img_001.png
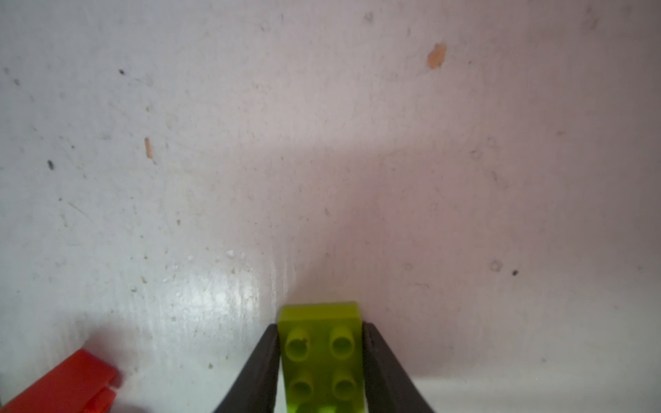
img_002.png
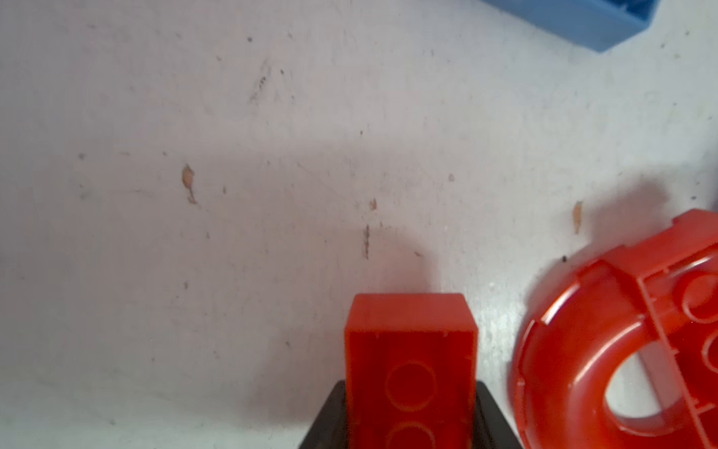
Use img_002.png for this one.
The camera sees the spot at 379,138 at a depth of 0.104 metres.
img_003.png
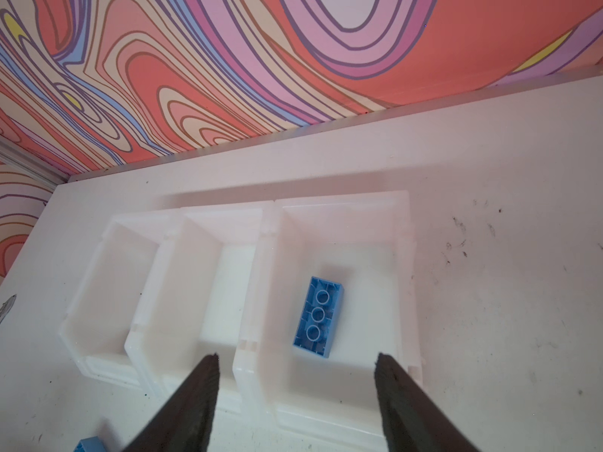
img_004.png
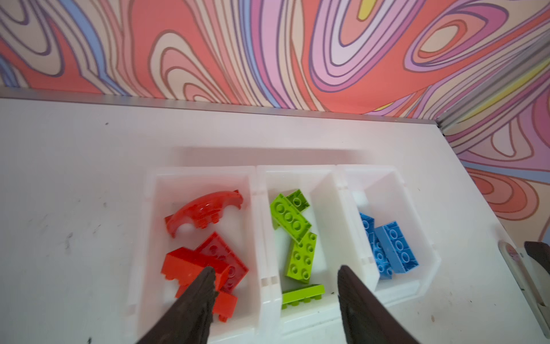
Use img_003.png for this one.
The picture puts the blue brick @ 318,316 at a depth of 0.247 metres.
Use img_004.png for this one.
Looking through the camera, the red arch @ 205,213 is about 0.232 metres away.
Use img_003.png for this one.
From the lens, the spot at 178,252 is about 0.267 metres away.
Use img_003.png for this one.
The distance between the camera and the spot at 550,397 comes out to 0.190 metres.
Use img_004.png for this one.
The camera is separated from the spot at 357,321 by 0.074 metres.
